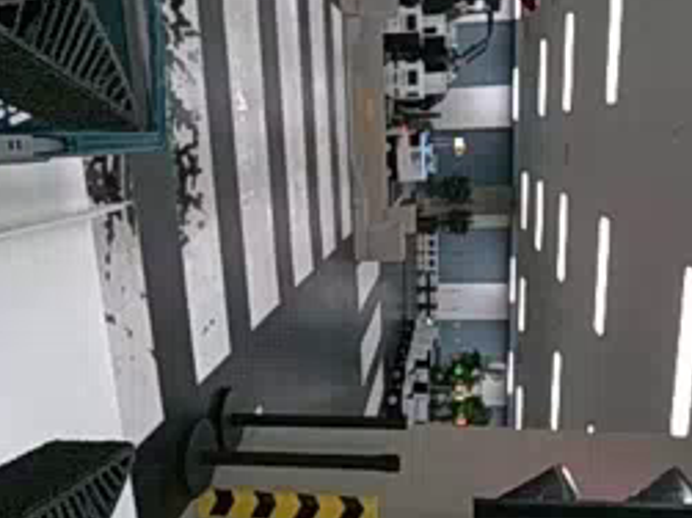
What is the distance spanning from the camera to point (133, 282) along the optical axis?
2.11 meters

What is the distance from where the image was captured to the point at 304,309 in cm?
445.9

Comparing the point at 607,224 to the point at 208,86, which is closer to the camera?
the point at 208,86

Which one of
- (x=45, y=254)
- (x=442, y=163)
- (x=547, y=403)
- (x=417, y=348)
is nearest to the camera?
(x=45, y=254)

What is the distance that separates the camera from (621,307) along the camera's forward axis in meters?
5.53

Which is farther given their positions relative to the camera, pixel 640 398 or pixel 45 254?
pixel 640 398

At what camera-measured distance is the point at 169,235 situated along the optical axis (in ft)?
7.82

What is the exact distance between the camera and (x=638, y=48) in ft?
16.86

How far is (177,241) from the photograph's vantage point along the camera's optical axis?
96.57 inches

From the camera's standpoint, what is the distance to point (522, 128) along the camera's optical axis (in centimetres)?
1274.3

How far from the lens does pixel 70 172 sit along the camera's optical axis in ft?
1.96

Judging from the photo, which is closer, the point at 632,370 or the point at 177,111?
the point at 177,111

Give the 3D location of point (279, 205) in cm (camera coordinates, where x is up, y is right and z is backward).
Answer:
(34.5, -42.7, -390.0)

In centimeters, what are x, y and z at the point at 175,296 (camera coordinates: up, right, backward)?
(-15.2, -69.1, -242.4)

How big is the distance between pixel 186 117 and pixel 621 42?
4.70 meters

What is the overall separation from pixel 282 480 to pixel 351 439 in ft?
1.94

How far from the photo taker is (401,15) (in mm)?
8577

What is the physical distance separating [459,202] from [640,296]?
9.09 m

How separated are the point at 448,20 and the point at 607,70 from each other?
4252 millimetres

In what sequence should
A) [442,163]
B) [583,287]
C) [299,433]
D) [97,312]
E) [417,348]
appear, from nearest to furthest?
[97,312], [299,433], [583,287], [417,348], [442,163]

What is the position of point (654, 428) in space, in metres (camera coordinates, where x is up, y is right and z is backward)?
(-1.328, 2.413, -4.569)

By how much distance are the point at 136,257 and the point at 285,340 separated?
1.94m

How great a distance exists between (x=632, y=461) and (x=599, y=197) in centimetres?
429.8
